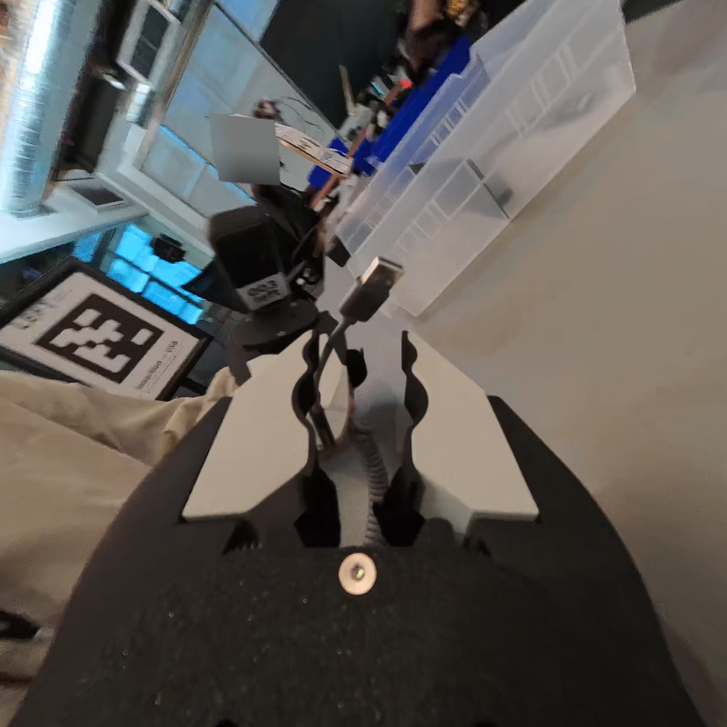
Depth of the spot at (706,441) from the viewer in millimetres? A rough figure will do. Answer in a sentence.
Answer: That's 119 mm.
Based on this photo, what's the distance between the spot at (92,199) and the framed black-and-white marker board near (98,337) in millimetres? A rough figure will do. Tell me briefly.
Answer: Roughly 4548 mm in a straight line.
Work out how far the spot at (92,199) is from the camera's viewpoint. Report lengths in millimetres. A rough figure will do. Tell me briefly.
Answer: Somewhere near 3689 mm.
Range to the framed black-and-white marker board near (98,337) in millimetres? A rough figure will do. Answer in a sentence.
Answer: The depth is 619 mm.
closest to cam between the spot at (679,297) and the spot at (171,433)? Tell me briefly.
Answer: Should be the spot at (679,297).
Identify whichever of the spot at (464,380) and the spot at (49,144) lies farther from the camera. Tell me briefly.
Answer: Farther: the spot at (49,144)
